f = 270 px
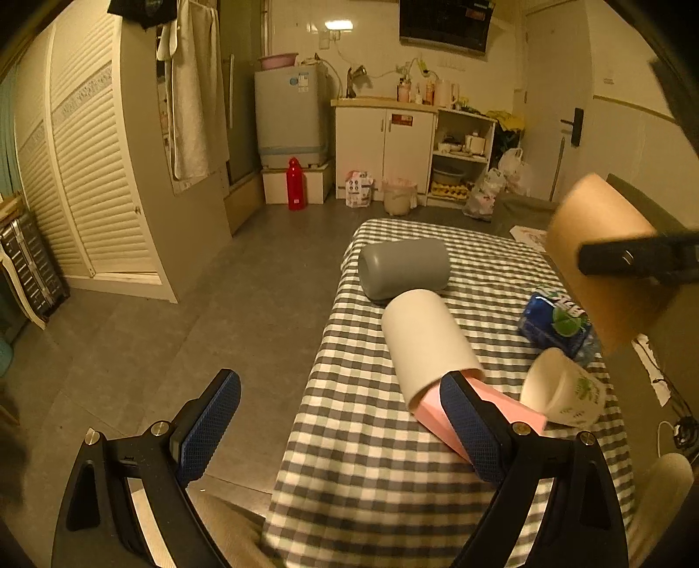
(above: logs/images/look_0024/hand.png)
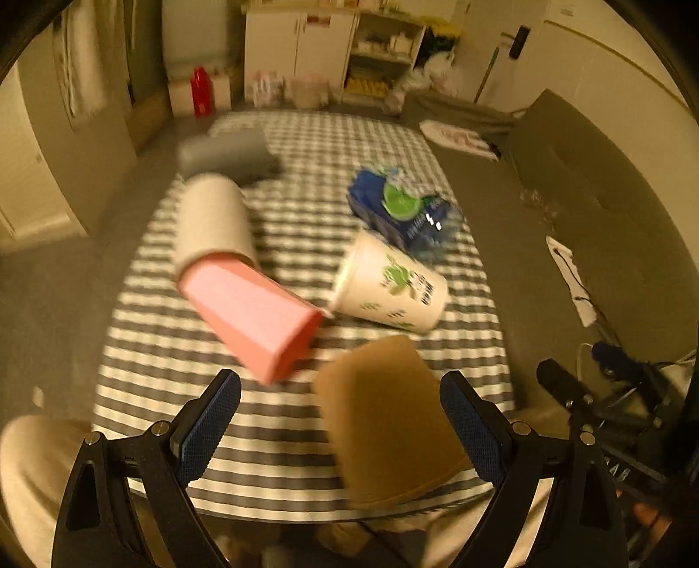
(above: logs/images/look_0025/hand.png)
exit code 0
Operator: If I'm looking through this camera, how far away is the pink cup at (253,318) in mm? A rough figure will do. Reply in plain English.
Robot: Somewhere near 161mm.
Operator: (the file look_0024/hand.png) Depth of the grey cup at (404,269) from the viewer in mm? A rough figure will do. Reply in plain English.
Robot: It's about 302mm away.
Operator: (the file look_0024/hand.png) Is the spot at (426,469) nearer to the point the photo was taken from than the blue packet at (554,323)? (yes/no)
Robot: Yes.
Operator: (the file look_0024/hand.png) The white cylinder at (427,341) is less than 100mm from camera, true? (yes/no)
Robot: No.
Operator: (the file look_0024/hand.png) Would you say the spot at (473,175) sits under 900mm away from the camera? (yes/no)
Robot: No.
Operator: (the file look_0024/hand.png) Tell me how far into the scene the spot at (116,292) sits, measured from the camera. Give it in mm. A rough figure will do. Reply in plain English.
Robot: I'd say 1157mm.
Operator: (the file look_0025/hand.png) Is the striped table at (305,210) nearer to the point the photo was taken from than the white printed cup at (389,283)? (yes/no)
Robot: No.
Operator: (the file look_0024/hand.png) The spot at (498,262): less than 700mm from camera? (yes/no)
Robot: Yes.
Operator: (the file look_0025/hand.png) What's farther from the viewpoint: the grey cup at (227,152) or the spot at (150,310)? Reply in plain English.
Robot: The farther one is the grey cup at (227,152).
